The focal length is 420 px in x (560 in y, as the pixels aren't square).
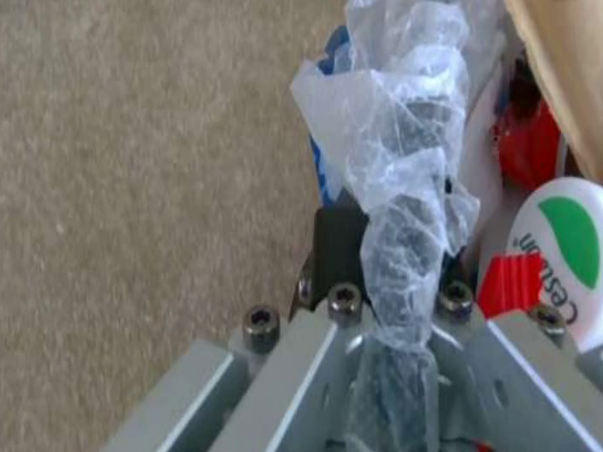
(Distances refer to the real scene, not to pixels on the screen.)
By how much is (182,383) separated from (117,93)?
1.274 ft

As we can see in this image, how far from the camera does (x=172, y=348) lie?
1.212 feet

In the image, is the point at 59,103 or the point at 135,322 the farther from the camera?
the point at 59,103

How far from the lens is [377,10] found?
14.2 cm

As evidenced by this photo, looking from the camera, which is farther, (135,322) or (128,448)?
(135,322)

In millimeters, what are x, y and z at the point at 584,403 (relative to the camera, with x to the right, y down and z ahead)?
(48, 23, 69)

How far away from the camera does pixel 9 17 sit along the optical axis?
41.3cm

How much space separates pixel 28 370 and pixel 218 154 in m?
0.204

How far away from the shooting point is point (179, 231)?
395 mm

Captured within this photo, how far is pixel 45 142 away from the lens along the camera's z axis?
0.391 m

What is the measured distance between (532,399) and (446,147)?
0.185ft

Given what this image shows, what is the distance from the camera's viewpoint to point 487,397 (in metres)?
0.090

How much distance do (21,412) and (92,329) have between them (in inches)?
2.48

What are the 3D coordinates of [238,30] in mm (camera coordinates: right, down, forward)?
(-68, -161, 459)

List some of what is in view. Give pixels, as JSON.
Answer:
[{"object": "stick", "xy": [563, 33]}, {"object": "crinkly bag", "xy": [404, 172]}]

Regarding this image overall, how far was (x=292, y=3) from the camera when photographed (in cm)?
48.2

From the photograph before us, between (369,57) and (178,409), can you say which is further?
(369,57)

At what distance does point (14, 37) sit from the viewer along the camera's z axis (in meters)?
0.410
